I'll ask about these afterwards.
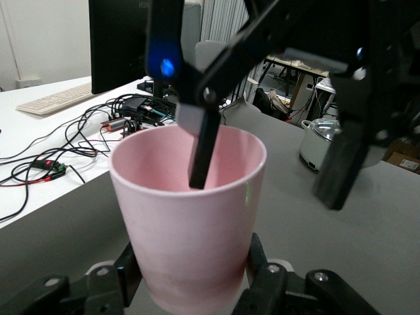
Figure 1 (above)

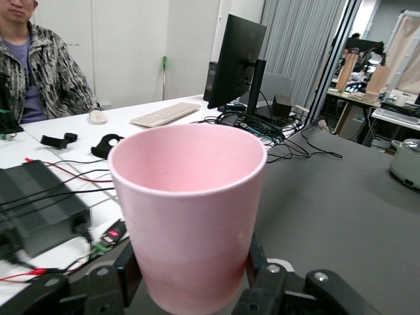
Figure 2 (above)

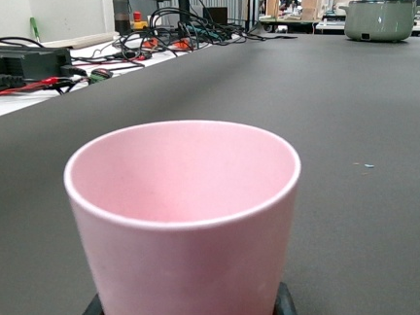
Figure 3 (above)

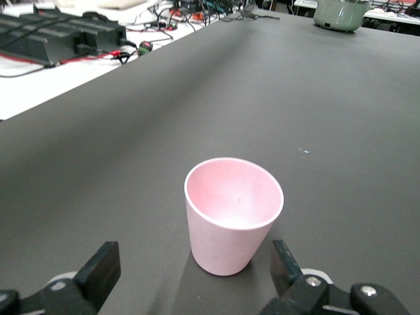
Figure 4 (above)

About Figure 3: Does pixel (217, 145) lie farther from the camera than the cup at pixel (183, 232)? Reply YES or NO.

YES

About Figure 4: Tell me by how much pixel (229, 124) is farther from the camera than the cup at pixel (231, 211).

Approximately 7.7 in.

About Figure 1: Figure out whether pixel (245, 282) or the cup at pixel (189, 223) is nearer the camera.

The cup at pixel (189, 223) is the nearer one.

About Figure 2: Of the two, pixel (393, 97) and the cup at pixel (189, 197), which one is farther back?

It would be pixel (393, 97).

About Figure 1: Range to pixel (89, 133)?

35.4 in, roughly.

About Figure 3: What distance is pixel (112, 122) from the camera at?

The camera is 17.5 in from pixel (112, 122).

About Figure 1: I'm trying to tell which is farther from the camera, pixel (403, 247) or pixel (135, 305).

Pixel (403, 247) is further.

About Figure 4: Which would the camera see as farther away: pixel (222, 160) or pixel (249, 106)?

Farther: pixel (249, 106)

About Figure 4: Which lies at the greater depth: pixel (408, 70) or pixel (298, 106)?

Pixel (408, 70) is deeper.

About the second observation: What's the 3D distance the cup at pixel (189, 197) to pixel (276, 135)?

Roughly 43.9 in in a straight line.

